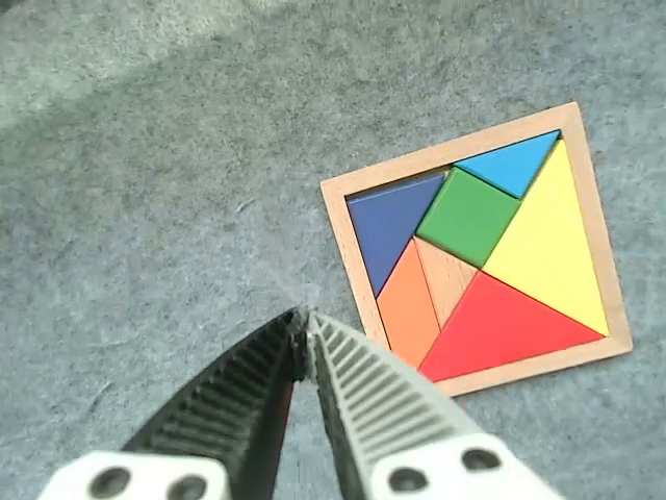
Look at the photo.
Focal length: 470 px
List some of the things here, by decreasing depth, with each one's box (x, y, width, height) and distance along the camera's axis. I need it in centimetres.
- orange parallelogram block: [377, 239, 62, 129]; 22.8 cm
- red triangle block: [419, 272, 185, 109]; 22.6 cm
- dark blue triangle block: [348, 173, 96, 124]; 22.4 cm
- wooden puzzle tray: [322, 103, 310, 293]; 22.1 cm
- yellow triangle block: [483, 140, 126, 195]; 22.0 cm
- green square block: [416, 168, 103, 100]; 21.7 cm
- dark blue triangle block: [455, 131, 104, 67]; 21.3 cm

